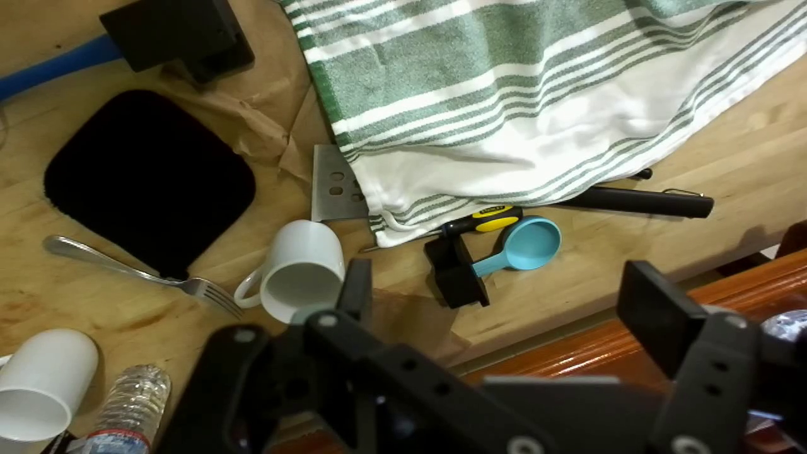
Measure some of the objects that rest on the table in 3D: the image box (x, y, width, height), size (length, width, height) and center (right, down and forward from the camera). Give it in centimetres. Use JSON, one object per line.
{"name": "black plastic part", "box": [555, 186, 159, 32], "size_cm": [18.1, 2.7, 3.3], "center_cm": [27.9, -3.3, 55.4]}
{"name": "black plastic part", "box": [424, 236, 65, 72], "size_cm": [8.8, 5.1, 4.6], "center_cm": [6.2, 5.5, 56.2]}

